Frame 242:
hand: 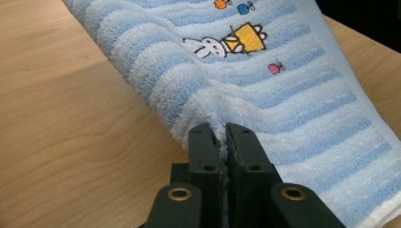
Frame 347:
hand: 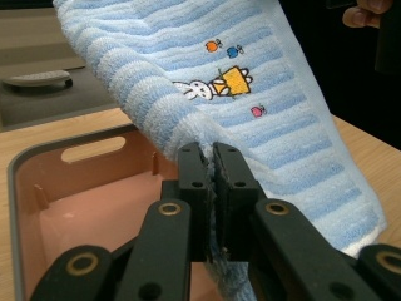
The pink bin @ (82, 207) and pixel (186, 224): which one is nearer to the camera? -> pixel (186, 224)
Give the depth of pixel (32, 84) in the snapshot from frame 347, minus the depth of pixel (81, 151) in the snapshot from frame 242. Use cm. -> 145.0 cm
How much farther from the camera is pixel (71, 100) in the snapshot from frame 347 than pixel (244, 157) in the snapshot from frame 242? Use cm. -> 158.8 cm
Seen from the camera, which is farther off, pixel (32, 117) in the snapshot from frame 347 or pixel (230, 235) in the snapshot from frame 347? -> pixel (32, 117) in the snapshot from frame 347
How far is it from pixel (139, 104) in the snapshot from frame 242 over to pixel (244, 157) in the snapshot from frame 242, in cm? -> 17.9 cm
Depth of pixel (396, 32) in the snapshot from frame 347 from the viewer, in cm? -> 22.1 cm
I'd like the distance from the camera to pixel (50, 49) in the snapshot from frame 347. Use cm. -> 124.8 cm
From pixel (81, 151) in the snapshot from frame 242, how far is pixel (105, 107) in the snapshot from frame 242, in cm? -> 4.7 cm
